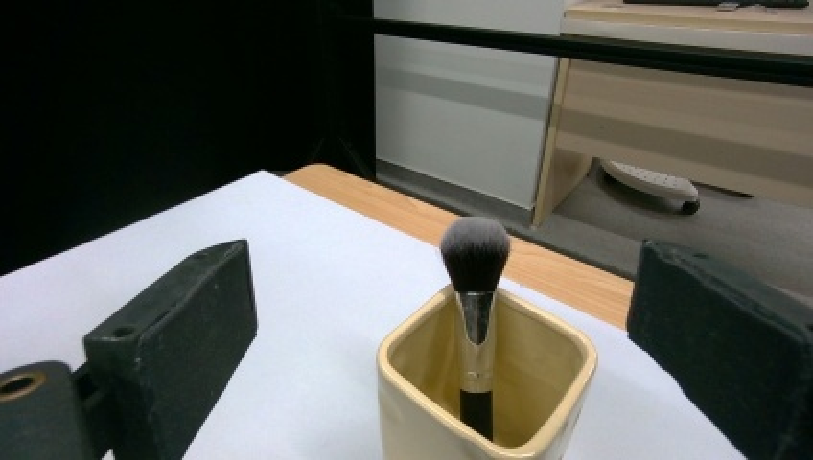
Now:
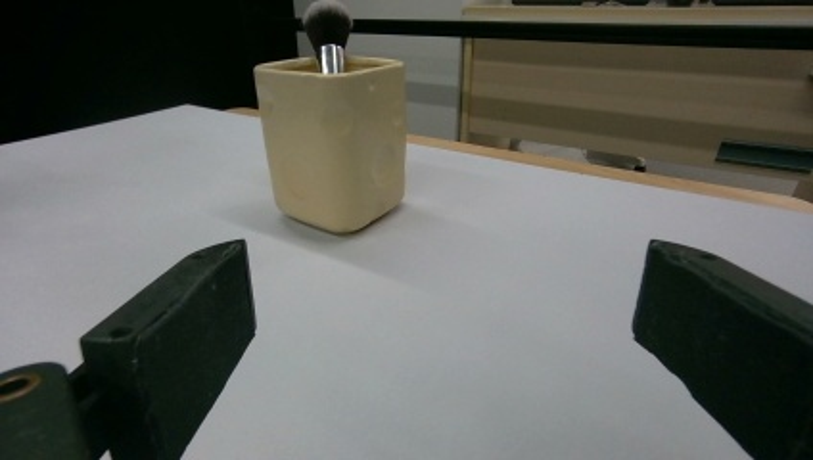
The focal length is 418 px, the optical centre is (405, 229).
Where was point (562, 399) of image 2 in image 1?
out of view
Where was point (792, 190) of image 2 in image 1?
out of view
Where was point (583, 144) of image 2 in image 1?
[693, 176]
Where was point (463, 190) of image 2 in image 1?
[623, 433]
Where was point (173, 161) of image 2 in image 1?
hidden
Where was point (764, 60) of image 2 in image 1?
out of view
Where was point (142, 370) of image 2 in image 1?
on the gripper
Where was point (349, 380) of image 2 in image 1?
out of view
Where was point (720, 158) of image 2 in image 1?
out of view
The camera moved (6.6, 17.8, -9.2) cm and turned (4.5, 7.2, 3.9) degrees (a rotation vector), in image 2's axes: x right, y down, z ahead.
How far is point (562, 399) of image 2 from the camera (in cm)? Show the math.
Match in image 1: out of view, so can't triangulate
Estimated depth ≈ 17.3 cm
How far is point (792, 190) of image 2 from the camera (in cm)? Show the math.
Match in image 1: out of view, so can't triangulate
Estimated depth ≈ 118.3 cm
